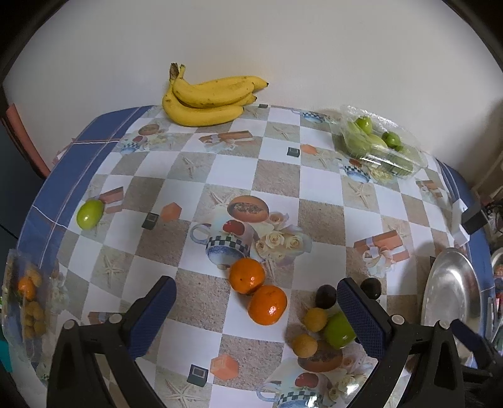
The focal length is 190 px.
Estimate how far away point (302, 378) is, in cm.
15.2
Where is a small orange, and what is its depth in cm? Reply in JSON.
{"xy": [247, 275], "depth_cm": 18.2}
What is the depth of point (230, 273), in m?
0.189
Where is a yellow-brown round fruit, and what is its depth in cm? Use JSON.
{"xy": [315, 320], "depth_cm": 17.0}
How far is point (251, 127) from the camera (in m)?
0.339
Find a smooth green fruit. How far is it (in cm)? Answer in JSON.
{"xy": [364, 122], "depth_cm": 31.2}
